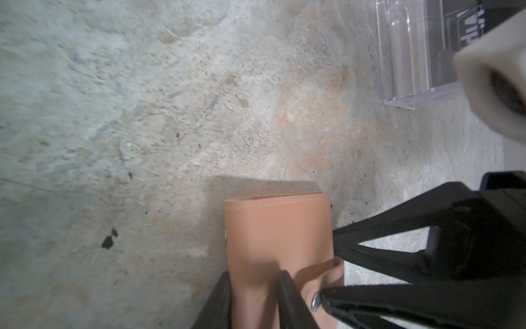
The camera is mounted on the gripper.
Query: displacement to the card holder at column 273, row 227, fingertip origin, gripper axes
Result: 1.0cm right, 2.1cm up and 1.2cm forward
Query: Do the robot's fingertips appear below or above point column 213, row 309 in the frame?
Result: above
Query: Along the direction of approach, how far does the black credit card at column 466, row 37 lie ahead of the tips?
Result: 13.2cm
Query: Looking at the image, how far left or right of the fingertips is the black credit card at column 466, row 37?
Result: 18.9cm right
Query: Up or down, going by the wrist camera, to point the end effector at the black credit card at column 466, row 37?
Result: up
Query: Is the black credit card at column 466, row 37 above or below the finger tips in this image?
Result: above
